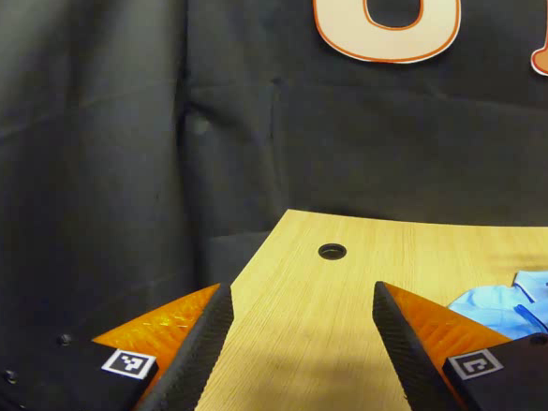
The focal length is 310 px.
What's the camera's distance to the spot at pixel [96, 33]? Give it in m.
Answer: Approx. 0.367 metres.
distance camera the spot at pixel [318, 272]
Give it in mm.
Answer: Approx. 553 millimetres.
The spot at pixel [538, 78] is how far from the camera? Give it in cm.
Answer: Approx. 34.5 centimetres.
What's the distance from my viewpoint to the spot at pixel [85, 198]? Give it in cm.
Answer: Approx. 45.2 centimetres.
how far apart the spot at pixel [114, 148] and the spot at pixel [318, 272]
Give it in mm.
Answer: Approx. 450 millimetres.
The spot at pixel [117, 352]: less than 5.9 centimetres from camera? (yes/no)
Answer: No.
